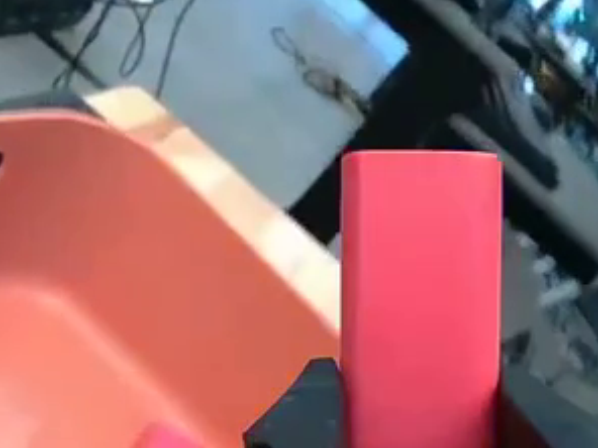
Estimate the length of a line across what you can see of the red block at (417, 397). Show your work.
True size: about 2.2 cm
Edges: (343, 397), (495, 398)
Size in pixels = sqrt((495 - 343)^2 + (398 - 397)^2) = 152 px
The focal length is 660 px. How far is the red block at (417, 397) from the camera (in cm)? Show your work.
Distance from the camera = focal length * true size / size in pixels = 660 * 2.2 / 152 = 9.6 cm
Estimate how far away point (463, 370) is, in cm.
9.3
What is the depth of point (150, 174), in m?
0.252
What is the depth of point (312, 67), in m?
3.507
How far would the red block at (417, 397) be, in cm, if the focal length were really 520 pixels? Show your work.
Distance from the camera = focal length * true size / size in pixels = 520 * 2.2 / 152 = 7.5 cm
